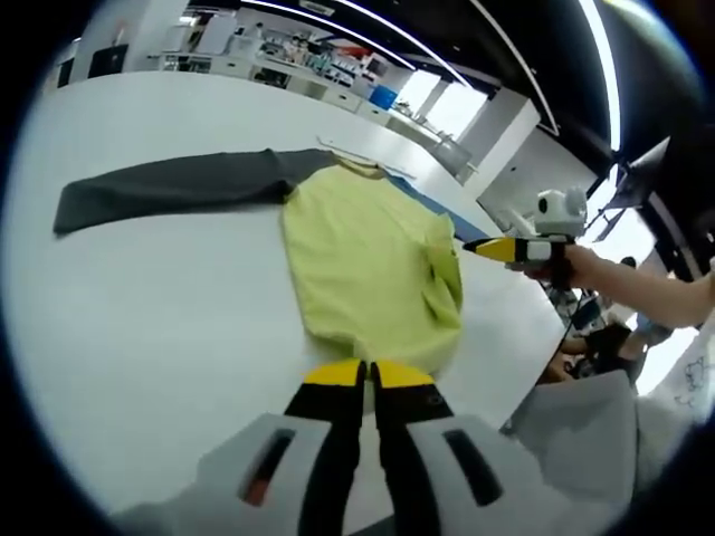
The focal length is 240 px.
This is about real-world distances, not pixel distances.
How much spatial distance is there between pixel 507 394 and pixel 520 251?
0.19 metres

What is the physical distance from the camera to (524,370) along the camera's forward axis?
0.29 m

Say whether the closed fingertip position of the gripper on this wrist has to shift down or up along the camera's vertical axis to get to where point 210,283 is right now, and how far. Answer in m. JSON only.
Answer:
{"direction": "up", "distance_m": 0.035}

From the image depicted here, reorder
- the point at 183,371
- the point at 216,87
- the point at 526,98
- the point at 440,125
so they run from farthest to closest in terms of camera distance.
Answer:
the point at 440,125, the point at 526,98, the point at 216,87, the point at 183,371

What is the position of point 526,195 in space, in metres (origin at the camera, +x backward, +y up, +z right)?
(-3.989, 1.414, 3.380)

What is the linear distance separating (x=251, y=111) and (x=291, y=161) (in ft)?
0.90

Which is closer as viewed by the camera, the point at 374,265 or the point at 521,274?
the point at 374,265

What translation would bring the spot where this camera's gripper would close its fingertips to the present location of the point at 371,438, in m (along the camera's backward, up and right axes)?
(-0.014, -0.078, 0.006)

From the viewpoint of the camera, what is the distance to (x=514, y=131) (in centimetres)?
324.7

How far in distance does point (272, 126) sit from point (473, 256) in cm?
51.1

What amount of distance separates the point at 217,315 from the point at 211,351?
0.03 metres

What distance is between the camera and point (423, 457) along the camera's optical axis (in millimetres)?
45

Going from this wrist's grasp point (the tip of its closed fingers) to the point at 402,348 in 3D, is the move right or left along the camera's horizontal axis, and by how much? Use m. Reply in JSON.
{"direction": "right", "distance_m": 0.035}

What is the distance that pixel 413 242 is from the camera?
0.34 metres

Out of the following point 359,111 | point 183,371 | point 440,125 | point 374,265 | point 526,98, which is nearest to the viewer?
point 183,371

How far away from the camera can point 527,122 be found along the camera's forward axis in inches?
122.60

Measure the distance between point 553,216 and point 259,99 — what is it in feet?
2.48

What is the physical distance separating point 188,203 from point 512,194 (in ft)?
17.86

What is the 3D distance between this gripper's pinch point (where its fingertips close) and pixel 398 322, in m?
0.11

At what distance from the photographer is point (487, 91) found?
12.815 feet

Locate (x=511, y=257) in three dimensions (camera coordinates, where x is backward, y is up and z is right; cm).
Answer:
(-27.0, 0.7, 19.2)

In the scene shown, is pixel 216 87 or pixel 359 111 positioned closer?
pixel 216 87

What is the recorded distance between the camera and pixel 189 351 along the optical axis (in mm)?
115

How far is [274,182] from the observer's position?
9.57 inches

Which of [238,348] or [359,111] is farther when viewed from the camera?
[359,111]

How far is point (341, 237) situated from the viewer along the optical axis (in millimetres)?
268

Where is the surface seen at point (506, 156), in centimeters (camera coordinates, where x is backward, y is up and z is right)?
(-372.4, 210.3, 277.8)
